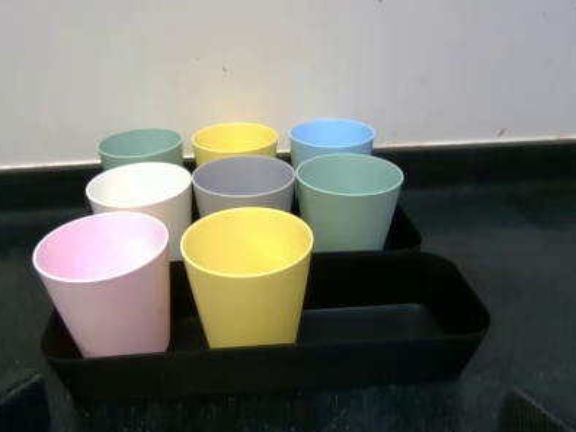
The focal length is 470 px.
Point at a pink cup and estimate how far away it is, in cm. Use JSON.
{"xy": [104, 284], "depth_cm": 24.4}
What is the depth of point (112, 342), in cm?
27.0
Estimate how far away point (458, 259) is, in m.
0.40
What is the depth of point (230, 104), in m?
0.47
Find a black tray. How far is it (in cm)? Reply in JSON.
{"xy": [403, 328], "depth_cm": 33.0}
